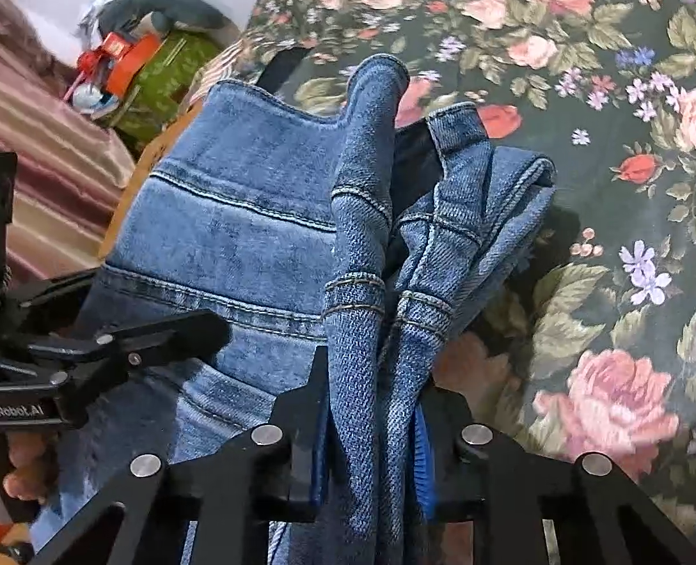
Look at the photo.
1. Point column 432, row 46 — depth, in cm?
About 24.6 cm.
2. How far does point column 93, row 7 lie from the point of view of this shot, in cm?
About 113.1 cm.
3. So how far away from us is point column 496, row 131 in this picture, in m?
About 0.195 m.
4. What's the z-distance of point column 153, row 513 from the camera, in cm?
About 5.6 cm.
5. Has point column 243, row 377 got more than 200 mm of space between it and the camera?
No.
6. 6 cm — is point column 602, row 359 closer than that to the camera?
No.
